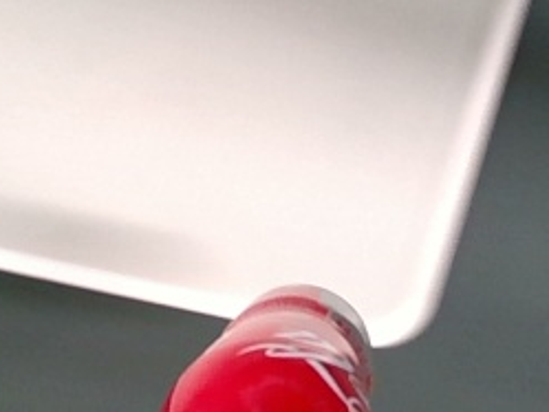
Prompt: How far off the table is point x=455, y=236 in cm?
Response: 0.0

